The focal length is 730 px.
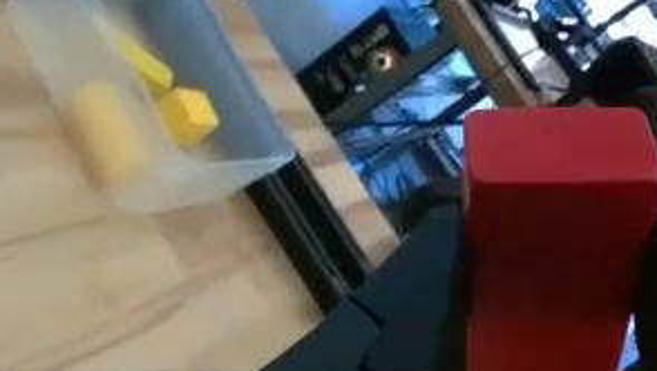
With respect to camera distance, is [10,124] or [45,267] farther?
[10,124]

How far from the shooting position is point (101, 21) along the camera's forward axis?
469 millimetres

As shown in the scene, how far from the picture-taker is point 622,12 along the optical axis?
393.0cm

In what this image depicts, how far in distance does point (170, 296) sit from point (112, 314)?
46 mm

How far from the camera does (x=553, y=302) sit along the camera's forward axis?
0.099 metres

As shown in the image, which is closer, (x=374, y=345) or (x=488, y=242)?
(x=374, y=345)

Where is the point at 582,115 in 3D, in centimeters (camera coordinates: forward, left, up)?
(9.4, -3.4, 0.9)

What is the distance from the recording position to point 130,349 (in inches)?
16.81

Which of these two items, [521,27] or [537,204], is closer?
[537,204]

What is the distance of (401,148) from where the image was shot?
2.604 metres

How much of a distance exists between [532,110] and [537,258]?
0.020 m

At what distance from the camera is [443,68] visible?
2.169 metres

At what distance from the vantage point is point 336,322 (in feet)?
0.239

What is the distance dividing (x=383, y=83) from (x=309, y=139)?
4.242ft

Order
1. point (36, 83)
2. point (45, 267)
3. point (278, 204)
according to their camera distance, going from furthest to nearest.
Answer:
point (278, 204) > point (36, 83) > point (45, 267)

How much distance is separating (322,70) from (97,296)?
7.056 feet

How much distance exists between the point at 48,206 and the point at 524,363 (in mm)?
379

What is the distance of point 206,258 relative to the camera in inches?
20.28

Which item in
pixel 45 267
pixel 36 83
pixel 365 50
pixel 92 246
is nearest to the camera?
pixel 45 267

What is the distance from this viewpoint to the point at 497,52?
68.42 inches

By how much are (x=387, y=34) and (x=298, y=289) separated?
2.032m

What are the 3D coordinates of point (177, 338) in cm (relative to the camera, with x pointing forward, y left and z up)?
(45.8, 8.4, -8.8)

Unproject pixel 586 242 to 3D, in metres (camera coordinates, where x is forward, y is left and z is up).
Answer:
(0.091, -0.034, -0.008)
